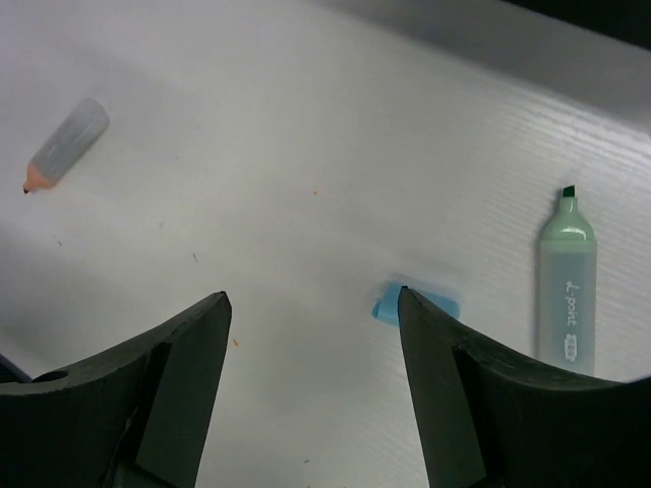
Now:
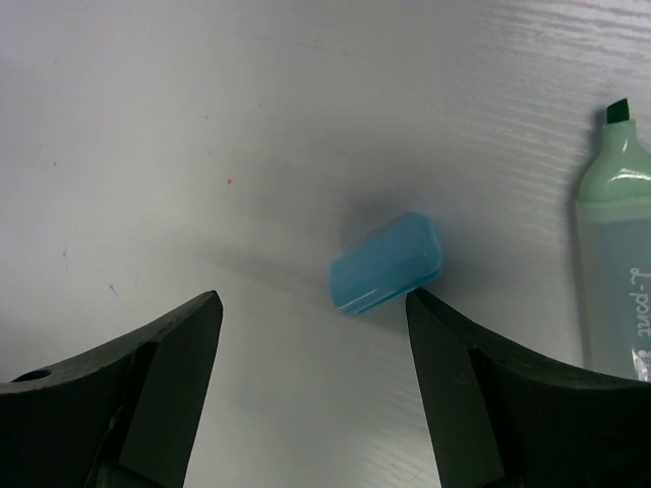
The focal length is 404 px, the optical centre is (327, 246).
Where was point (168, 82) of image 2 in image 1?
[286, 120]
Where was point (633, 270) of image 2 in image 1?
[568, 283]
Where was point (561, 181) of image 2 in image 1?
[534, 227]
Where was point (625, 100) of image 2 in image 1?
[573, 186]
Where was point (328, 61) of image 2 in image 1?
[402, 130]
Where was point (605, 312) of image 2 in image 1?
[551, 309]
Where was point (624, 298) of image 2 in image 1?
[561, 300]
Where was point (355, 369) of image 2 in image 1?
[378, 339]
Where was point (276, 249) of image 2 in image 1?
[338, 245]
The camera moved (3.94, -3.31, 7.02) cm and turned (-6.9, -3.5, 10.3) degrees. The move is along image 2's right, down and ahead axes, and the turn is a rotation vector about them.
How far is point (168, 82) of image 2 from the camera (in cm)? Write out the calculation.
Same point in image 1: (286, 120)
Lens distortion: small
Corrected for the turn = (286, 120) rotated by (6.9, 3.5, -10.3) degrees = (282, 73)
Parallax in x = 282 − 168 = 114 px
Pixels from centre = 282 − 327 = -45 px
Depth = (focal length × move right − pixels from centre × move ahead) ÷ parallax = (404 × 3.94 − (-45) × 7.02) ÷ 114 = (1591.76 − (-315.9)) ÷ 114 = 1907.66 ÷ 114 = 16.7 cm
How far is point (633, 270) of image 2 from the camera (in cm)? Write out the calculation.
Same point in image 1: (568, 283)
Lens distortion: small
Corrected for the turn = (568, 283) rotated by (6.9, 3.5, -10.3) degrees = (602, 187)
Parallax in y = 187 − 270 = -83 px
Pixels from centre = 187 − 246 = -59 px
Depth = (focal length × move down − pixels from centre × move ahead) ÷ parallax = (404 × (-3.31) − (-59) × 7.02) ÷ (-83) = (-1337.24 − (-414.18)) ÷ (-83) = -923.06 ÷ (-83) = 11.1 cm
